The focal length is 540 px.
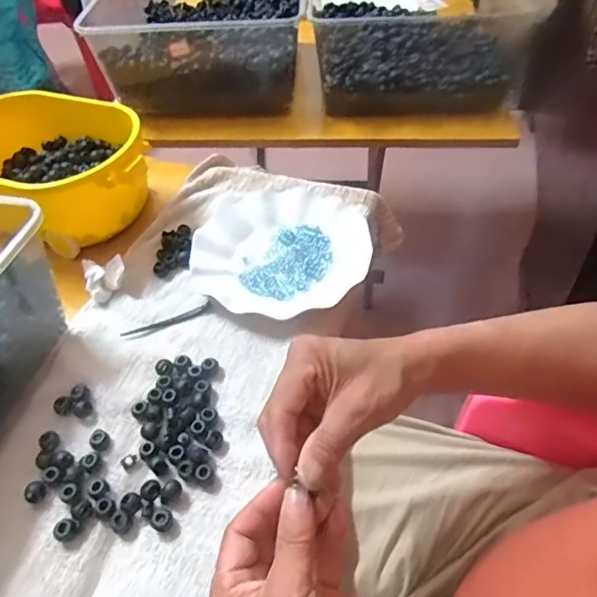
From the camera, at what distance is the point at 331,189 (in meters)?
0.656

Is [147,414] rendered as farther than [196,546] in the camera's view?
Yes

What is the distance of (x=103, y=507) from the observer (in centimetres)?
40.4

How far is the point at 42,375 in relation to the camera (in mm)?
480

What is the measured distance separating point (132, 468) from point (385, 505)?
21.2 cm

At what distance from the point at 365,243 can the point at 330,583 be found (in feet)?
1.024

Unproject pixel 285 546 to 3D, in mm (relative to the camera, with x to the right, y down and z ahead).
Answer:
(-7, 140, 311)

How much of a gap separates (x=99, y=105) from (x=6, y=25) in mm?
1010

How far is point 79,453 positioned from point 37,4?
5.252 ft

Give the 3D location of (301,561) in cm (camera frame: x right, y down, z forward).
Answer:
(0.1, 14.5, 30.4)

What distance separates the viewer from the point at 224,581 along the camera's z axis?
31.7 cm

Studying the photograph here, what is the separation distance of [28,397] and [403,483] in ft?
1.082

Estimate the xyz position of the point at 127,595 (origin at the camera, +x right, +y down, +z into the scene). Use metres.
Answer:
(-0.117, 0.202, 0.376)

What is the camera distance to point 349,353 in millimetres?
348

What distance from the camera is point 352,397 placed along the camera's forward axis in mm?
335

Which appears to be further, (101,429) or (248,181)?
(248,181)

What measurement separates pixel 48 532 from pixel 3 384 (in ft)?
0.413

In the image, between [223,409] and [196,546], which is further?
[223,409]

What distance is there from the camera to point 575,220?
1318mm

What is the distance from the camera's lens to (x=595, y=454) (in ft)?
1.477

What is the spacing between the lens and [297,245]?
0.583m

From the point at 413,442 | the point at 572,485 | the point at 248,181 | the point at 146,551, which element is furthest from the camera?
the point at 248,181

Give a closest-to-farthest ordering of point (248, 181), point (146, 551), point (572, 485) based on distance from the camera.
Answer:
point (146, 551) < point (572, 485) < point (248, 181)
